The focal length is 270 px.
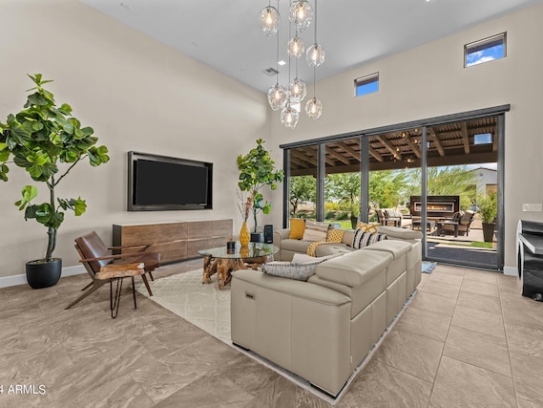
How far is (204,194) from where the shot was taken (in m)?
6.08

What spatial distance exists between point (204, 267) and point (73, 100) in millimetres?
3380

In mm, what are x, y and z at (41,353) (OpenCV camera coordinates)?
(-1775, 1152, 2137)

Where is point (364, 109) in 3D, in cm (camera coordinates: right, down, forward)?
(212, -215, 596)

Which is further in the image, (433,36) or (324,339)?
(433,36)

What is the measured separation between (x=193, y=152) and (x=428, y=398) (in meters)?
5.62

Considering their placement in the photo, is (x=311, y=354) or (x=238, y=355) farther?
(x=238, y=355)

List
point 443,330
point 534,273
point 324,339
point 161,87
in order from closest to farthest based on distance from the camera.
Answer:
point 324,339 < point 443,330 < point 534,273 < point 161,87

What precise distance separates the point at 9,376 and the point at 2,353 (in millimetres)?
431

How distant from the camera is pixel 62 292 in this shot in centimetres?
349

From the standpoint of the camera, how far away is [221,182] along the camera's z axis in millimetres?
6487

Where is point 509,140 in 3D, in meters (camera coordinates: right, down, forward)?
(3.93, -1.04, 4.23)

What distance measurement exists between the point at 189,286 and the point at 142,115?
3408mm

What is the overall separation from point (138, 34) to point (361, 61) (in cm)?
451

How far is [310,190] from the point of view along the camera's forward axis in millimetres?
7129

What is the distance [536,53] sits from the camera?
4.01 metres

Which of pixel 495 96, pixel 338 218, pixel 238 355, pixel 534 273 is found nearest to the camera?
pixel 238 355

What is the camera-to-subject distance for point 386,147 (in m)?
5.77

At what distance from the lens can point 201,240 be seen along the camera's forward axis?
5409 millimetres

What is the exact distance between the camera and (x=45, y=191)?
4.12m

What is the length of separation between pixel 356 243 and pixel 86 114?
487 centimetres

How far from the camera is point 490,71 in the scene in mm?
4419

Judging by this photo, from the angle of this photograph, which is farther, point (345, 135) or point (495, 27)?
point (345, 135)
